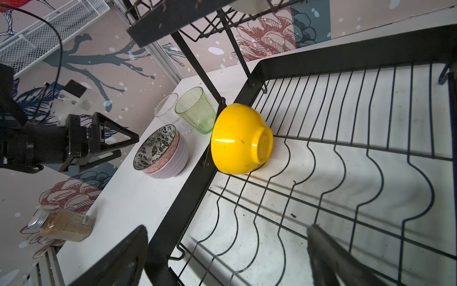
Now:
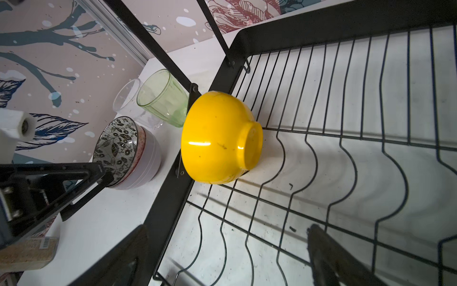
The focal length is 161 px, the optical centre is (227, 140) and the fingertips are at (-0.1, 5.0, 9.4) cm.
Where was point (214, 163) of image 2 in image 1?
[234, 154]
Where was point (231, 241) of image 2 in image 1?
[242, 224]
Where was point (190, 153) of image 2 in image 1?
[217, 145]
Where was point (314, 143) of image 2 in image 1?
[314, 148]
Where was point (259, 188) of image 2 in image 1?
[267, 183]
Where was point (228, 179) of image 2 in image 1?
[243, 169]
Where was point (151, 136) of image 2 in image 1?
[182, 138]
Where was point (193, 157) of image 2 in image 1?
[219, 148]
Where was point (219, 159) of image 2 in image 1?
[238, 151]
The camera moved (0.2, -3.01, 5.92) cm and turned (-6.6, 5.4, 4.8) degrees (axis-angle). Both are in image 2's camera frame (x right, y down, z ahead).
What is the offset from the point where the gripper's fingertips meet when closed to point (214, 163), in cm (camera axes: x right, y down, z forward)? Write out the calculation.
Match in image 1: (234, 154)
Lens distortion: small
With the camera's turn undone = (234, 154) rotated by (6.6, -5.4, -4.8) degrees = (219, 135)
Parallax in y = 135 − 163 = -28 px
Pixels from centre = 135 − 140 = -5 px
Depth = (focal length × move down − pixels from centre × move ahead) / parallax = (161 × (-3.01) − (-5) × 5.92) / (-28) = (-484.61 − (-29.6)) / (-28) = -455.01 / (-28) = 16.3 cm
Right of the camera ≈ -1.3 cm
Down from the camera ≈ 2.1 cm
From the fingertips = (right, down, depth) − fingertips = (-1.3, 2.1, 16.3) − (-0.1, 5.0, 9.4) = (-1.2, -2.9, 6.9) cm
Between the fingers? no
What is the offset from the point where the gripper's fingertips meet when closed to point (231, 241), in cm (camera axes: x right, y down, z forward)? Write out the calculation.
Match in image 1: (242, 224)
Lens distortion: small
With the camera's turn undone = (242, 224) rotated by (6.6, -5.4, -4.8) degrees = (232, 200)
Parallax in y = 200 − 241 = -41 px
Pixels from centre = 200 − 140 = 60 px
Depth = (focal length × move down − pixels from centre × move ahead) / parallax = (161 × (-3.01) − 60 × 5.92) / (-41) = (-484.61 − 355.2) / (-41) = -839.81 / (-41) = 20.5 cm
Right of the camera ≈ 0.5 cm
Down from the camera ≈ 12.1 cm
From the fingertips = (right, down, depth) − fingertips = (0.5, 12.1, 20.5) − (-0.1, 5.0, 9.4) = (0.6, 7.1, 11.1) cm
Between the fingers? no
